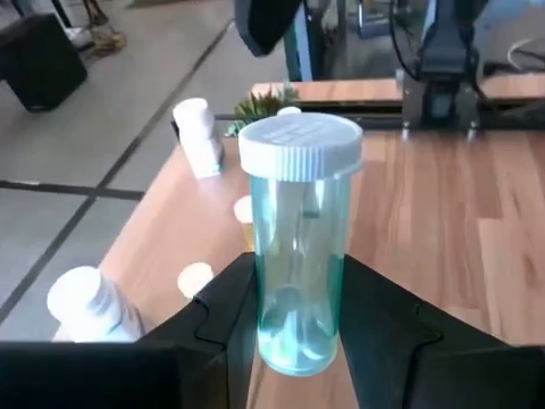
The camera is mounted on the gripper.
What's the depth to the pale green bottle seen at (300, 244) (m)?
Looks like 0.087 m.
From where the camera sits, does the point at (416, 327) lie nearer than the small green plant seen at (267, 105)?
Yep
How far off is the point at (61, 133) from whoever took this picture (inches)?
About 109.3 in from the camera.
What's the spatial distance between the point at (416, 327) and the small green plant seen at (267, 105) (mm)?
Close to 609 mm.
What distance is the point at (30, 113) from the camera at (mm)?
That's 3142 mm.
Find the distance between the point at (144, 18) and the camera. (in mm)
The depth is 4477 mm.
